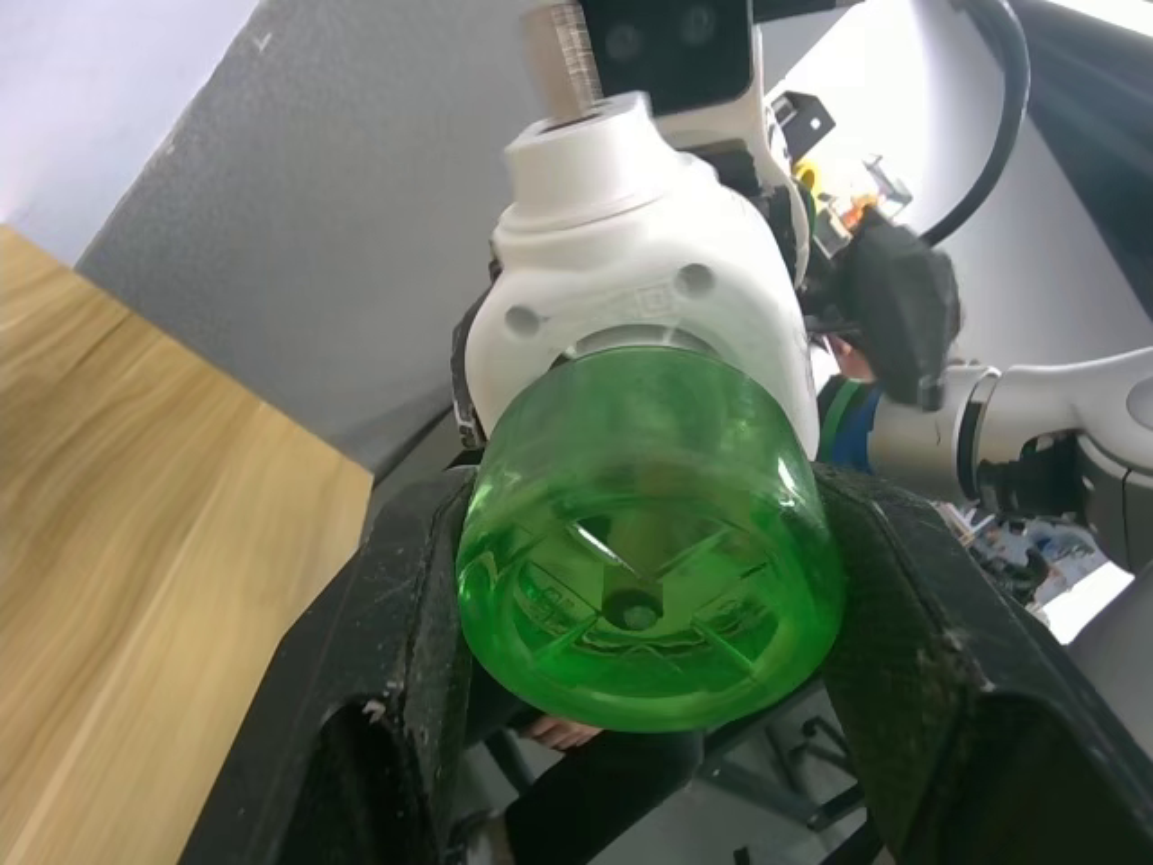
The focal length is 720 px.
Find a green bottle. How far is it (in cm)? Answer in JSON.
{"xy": [651, 577], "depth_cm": 7.9}
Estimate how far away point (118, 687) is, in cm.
31.0
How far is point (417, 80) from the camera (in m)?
0.676
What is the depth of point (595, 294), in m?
0.101
